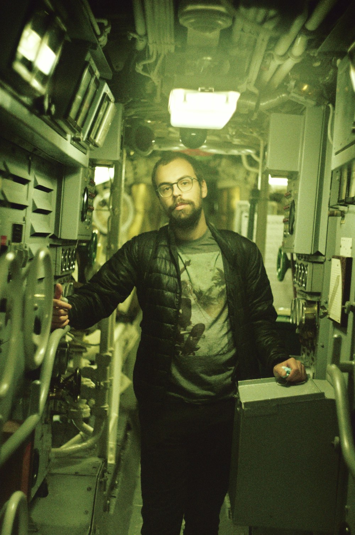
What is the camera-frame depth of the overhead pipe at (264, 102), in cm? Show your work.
Opposite edges: (237, 101), (288, 99)
Real span across the line of sight: about 36.2 cm
Span in pixels = sqrt((288 - 237)^2 + (101 - 99)^2) = 51 px
Focal length: about 450 px
Depth = focal length * real span / span in pixels = 450 * 36.2 / 51 = 319.4 cm
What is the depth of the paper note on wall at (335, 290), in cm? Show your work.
Opposite edges: (337, 258), (333, 320)
Real span across the line of sight: about 34.8 cm
Span in pixels = sqrt((337 - 333)^2 + (320 - 258)^2) = 62 px
Depth = focal length * real span / span in pixels = 450 * 34.8 / 62 = 252.6 cm
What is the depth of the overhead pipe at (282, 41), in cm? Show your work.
Opposite edges: (307, 7), (258, 87)
Real span across the line of sight: about 47.6 cm
Span in pixels = sqrt((307 - 258)^2 + (87 - 7)^2) = 94 px
Depth = focal length * real span / span in pixels = 450 * 47.6 / 94 = 227.9 cm
